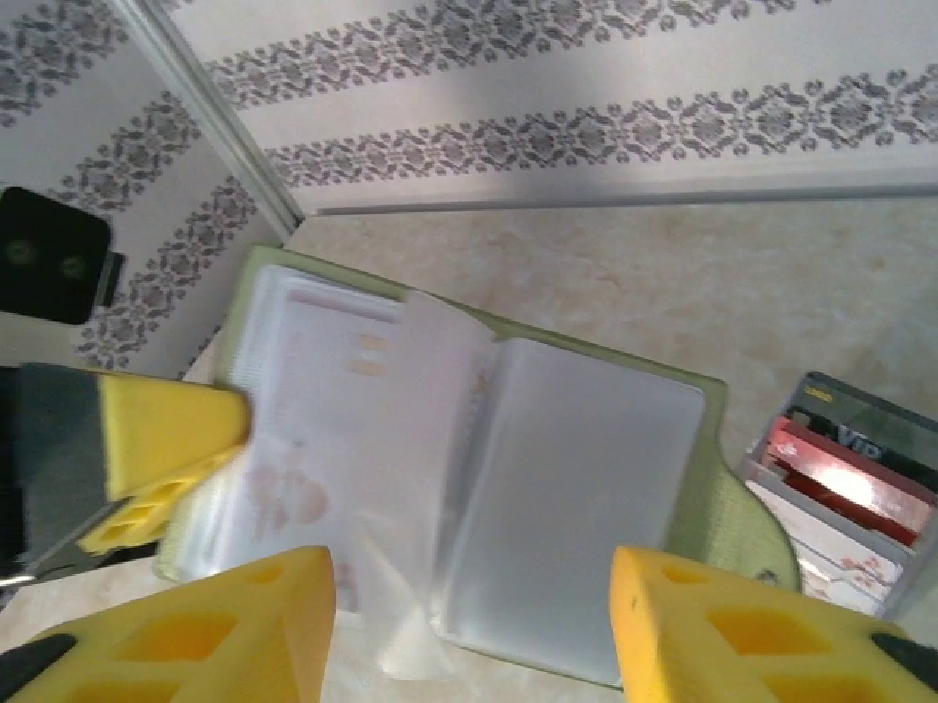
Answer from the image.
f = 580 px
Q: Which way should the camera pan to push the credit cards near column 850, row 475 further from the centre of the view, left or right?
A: left
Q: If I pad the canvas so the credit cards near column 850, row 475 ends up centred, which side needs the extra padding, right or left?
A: right
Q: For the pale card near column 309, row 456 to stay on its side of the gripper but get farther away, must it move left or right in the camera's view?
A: left
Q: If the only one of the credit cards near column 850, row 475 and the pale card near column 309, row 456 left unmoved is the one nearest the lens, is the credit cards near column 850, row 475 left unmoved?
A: no
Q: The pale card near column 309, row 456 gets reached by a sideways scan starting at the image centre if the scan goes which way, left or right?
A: left
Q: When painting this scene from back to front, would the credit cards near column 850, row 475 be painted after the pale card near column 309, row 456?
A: no
